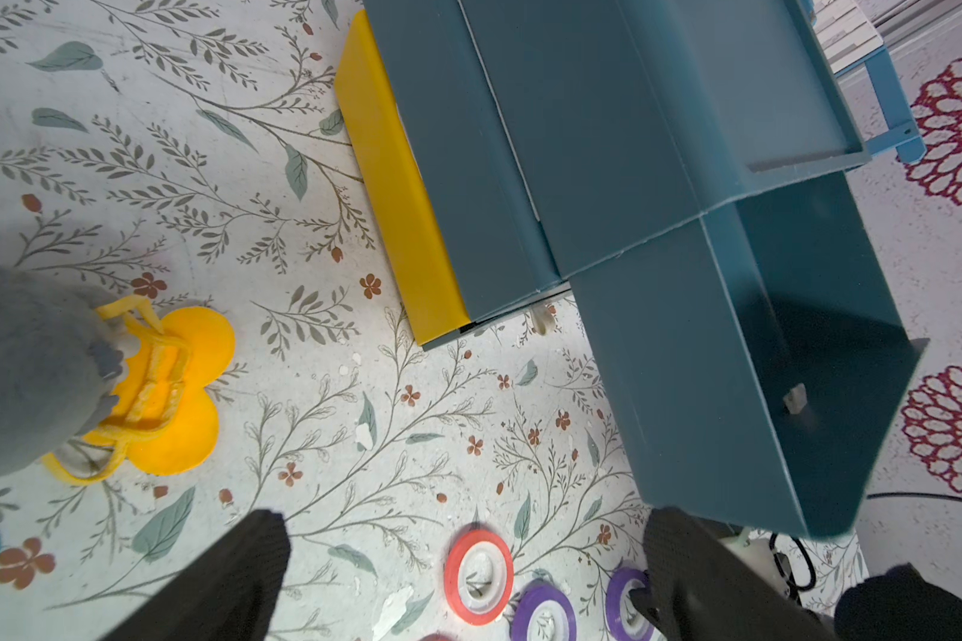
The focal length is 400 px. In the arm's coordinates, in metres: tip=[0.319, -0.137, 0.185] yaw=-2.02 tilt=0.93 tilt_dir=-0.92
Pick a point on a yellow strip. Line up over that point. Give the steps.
Yellow strip: at (403, 209)
Where the gripper would land: (321, 482)
Offset right in the image ≈ 0.022 m
Offset up in the image ≈ 0.155 m
Image right, in the arm's axes = (cos(yaw), sin(yaw)) = (cos(-2.02), sin(-2.02)) = (-0.434, -0.901)
Image up, in the arm's axes = (-sin(yaw), cos(yaw)) = (0.901, -0.434)
Move = offset right × image right + offset up × image up = 0.022 × (-0.434, -0.901) + 0.155 × (0.901, -0.434) = (0.130, -0.087) m
New position = tip + move = (0.319, -0.137) + (0.130, -0.087) = (0.449, -0.224) m
Distance to move = √(0.130² + (-0.087)²) = 0.156 m
Lined up before moving (within 0.02 m)? 0.156 ≥ 0.02, so no
